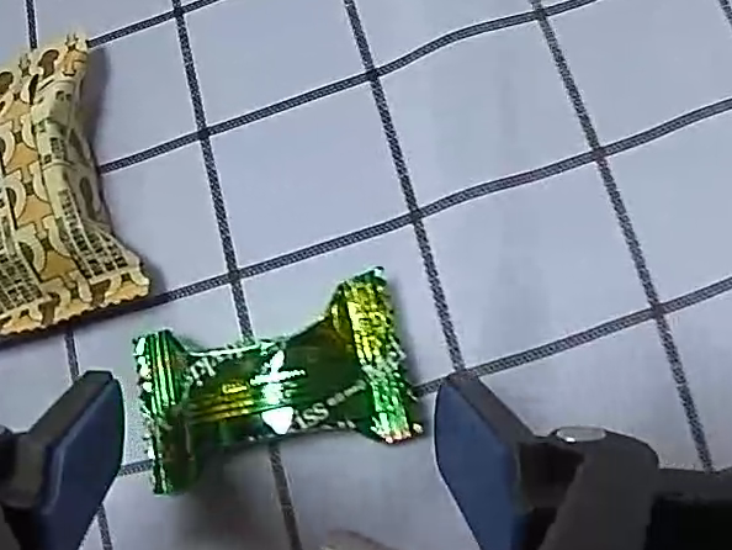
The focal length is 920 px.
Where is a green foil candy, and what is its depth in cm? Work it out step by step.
Pixel: (333, 374)
Edge pixels: (143, 412), (402, 351)
Size in the image = sqrt((402 - 143)**2 + (412 - 351)**2) = 266 px
True size ~ 5.4 cm
Depth = focal length * true size / size in the image = 920 * 5.4 / 266 = 18.7 cm
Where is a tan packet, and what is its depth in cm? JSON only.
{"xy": [31, 252], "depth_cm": 19.5}
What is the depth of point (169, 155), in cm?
21.3
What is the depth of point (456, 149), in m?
0.193
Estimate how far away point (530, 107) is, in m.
0.192
